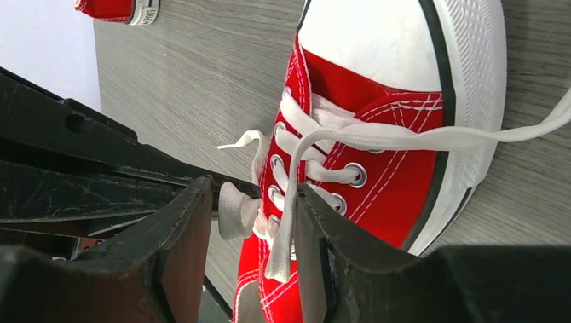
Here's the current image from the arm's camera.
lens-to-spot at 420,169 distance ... 13.6 cm.
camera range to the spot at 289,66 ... 16.3 cm.
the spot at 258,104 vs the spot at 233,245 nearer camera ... The spot at 258,104.
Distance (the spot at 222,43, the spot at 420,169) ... 19.2 cm.
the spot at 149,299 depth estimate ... 6.2 cm.
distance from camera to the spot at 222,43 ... 27.4 cm.
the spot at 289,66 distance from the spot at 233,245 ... 21.4 cm.
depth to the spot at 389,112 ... 13.1 cm.
